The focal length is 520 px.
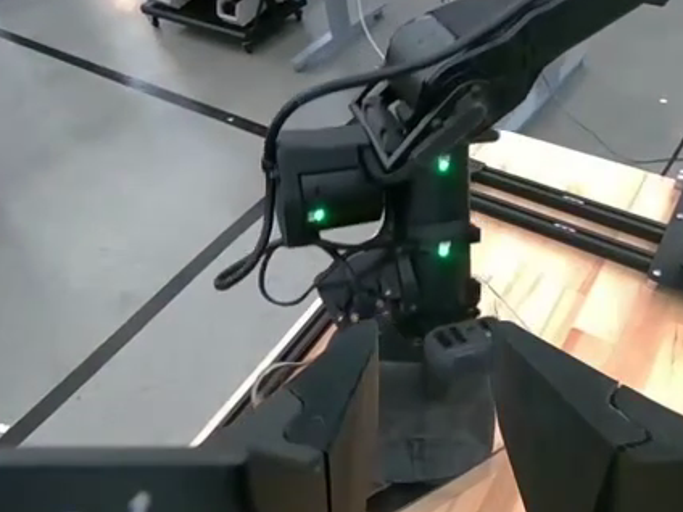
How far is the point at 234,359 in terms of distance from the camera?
1694 millimetres

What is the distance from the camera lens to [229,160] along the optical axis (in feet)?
7.897

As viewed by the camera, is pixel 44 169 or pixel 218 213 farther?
pixel 44 169

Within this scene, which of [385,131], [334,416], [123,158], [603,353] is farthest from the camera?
[123,158]

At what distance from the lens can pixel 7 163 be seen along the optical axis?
8.669 ft

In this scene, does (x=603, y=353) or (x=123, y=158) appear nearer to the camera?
(x=603, y=353)

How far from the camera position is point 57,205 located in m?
2.372

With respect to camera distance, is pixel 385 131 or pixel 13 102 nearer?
pixel 385 131

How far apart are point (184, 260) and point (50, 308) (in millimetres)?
492

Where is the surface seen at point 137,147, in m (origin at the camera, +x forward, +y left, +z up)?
(2.580, 0.963, 0.519)

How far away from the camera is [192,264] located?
2.009 metres

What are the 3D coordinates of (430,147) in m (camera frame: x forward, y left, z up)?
(0.300, -0.053, 0.063)

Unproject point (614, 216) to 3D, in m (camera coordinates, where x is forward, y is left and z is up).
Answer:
(0.661, -0.363, 0.053)

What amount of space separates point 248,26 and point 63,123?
110.7 centimetres

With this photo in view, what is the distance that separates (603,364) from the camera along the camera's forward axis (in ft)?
1.804

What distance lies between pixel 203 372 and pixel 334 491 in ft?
5.603

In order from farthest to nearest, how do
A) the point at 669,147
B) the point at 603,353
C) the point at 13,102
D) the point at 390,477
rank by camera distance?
the point at 13,102 → the point at 669,147 → the point at 603,353 → the point at 390,477

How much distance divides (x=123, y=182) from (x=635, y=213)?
2.232m

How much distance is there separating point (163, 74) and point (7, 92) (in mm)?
906

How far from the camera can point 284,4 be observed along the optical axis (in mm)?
3117

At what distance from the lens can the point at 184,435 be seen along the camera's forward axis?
5.082ft

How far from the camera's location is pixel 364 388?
83 mm

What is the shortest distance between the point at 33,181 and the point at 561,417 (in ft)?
9.381
